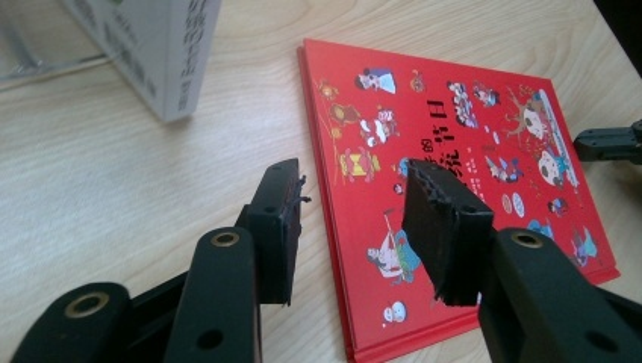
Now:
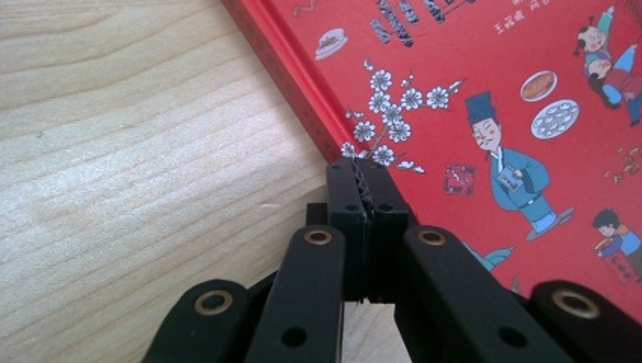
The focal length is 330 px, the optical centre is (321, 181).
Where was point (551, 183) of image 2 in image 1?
hidden
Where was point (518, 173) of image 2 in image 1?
hidden
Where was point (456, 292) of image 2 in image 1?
on the gripper
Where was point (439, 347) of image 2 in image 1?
on the gripper
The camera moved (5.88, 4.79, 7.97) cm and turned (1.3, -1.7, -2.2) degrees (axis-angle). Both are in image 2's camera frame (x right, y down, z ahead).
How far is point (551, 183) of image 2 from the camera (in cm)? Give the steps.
Same point in image 1: hidden, so can't triangulate
Estimated depth ≈ 11.7 cm
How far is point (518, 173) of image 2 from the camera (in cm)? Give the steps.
Same point in image 1: hidden, so can't triangulate
Estimated depth ≈ 11.2 cm
